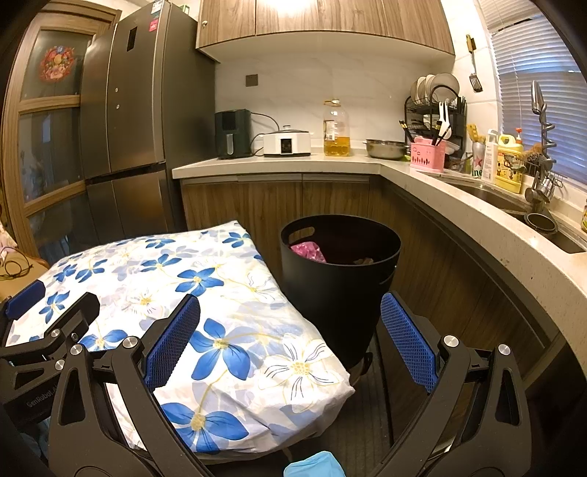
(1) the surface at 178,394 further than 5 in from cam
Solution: yes
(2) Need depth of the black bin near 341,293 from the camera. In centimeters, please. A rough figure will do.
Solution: Roughly 32 cm.
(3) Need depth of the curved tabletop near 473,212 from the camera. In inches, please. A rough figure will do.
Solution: 11 in, roughly.
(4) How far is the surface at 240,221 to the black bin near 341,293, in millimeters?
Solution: I'd say 814 mm.
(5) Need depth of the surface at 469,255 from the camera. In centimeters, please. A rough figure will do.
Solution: 31 cm.
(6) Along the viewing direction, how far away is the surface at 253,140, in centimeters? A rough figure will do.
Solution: About 135 cm from the camera.
